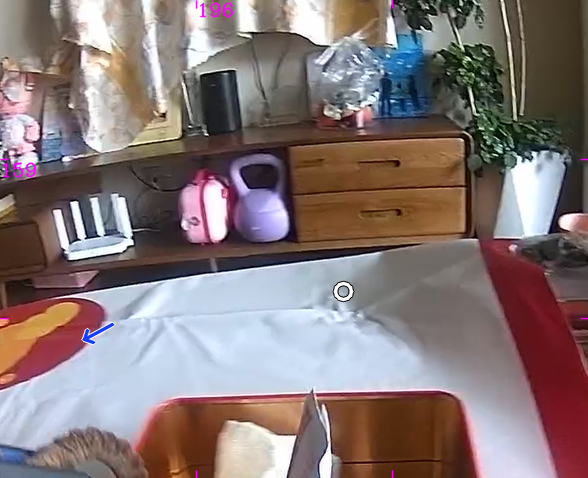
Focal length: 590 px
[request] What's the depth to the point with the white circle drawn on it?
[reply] 62.0 centimetres
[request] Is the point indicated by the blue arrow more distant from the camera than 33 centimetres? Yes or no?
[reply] yes
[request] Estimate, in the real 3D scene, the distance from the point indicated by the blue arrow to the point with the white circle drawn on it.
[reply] 27.5 centimetres
